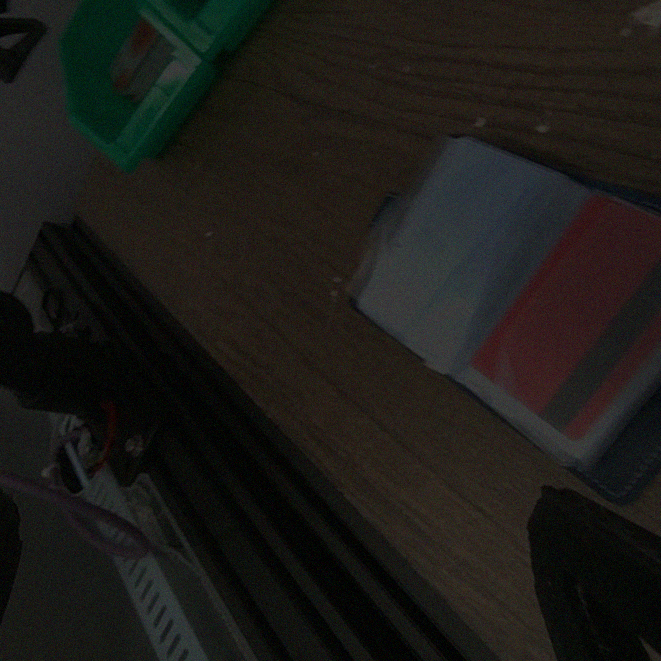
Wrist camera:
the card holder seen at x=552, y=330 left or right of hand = right
